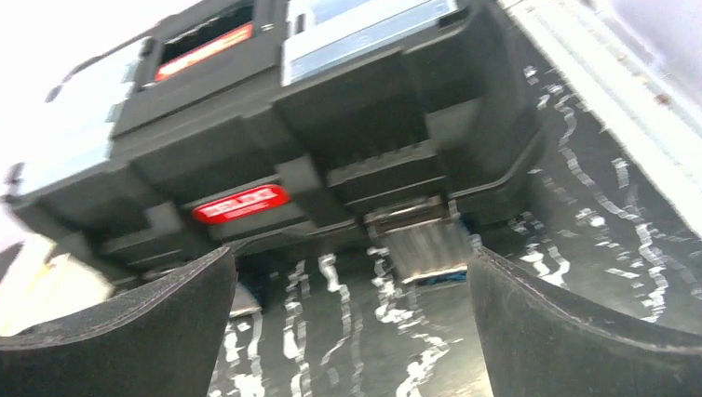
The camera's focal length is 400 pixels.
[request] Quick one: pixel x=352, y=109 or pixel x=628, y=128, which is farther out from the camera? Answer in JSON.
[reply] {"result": "pixel x=628, y=128"}
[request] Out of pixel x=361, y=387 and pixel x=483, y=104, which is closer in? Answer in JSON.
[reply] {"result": "pixel x=483, y=104"}
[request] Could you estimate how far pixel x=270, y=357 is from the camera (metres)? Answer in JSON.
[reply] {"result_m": 0.389}
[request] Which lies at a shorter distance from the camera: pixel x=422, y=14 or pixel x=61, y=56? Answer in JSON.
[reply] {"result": "pixel x=422, y=14"}
